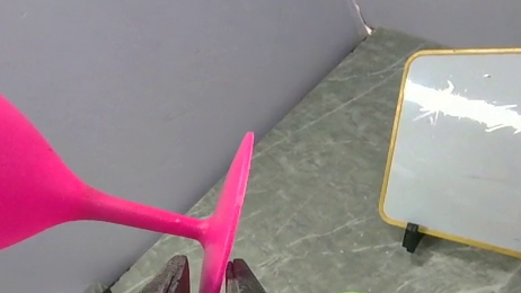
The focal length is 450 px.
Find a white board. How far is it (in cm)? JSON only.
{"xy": [480, 172], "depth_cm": 48.2}
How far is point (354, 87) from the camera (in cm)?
76.2
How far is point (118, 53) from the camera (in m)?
0.674
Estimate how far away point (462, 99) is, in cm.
49.2
